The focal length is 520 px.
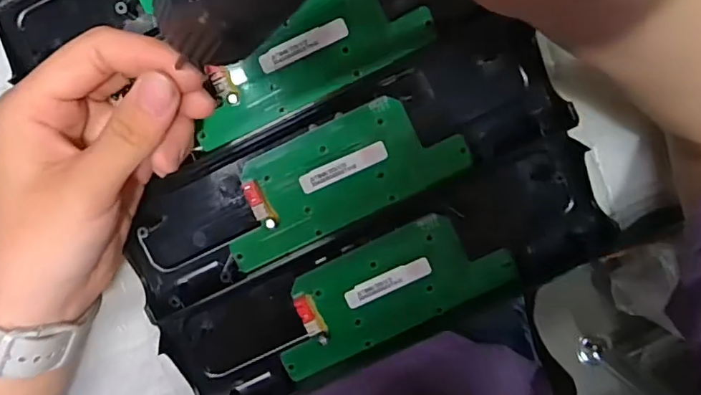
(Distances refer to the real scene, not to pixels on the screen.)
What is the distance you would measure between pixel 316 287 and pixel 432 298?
6.4cm

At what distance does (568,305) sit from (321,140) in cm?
106.2

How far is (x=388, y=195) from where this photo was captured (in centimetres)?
28.7

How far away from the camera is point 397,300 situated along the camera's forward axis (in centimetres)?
30.0

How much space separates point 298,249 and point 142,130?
126 millimetres

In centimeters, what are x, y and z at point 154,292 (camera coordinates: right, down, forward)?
(-11.0, 5.3, 28.6)

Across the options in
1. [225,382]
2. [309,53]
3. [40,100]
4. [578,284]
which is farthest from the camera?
[578,284]

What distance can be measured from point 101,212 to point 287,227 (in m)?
0.12

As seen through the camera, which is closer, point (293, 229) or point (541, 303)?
point (293, 229)

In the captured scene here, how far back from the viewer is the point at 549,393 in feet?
1.44

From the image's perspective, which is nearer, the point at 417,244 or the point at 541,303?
the point at 417,244

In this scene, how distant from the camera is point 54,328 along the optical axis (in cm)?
20.8

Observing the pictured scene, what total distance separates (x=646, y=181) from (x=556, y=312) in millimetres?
982

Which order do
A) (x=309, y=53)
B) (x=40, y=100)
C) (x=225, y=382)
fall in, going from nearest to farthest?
(x=40, y=100) → (x=309, y=53) → (x=225, y=382)

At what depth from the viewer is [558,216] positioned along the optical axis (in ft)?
1.01

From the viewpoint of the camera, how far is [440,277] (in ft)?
0.97

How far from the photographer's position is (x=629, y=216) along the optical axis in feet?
1.04

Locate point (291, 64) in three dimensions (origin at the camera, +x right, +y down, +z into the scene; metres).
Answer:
(-0.032, -0.071, 0.273)

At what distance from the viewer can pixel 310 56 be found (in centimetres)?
27.3

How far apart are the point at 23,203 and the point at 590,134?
285mm

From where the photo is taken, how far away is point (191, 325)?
0.964 ft

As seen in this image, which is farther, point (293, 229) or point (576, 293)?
point (576, 293)

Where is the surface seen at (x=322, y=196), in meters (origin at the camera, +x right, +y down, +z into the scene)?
(-0.016, -0.001, 0.285)
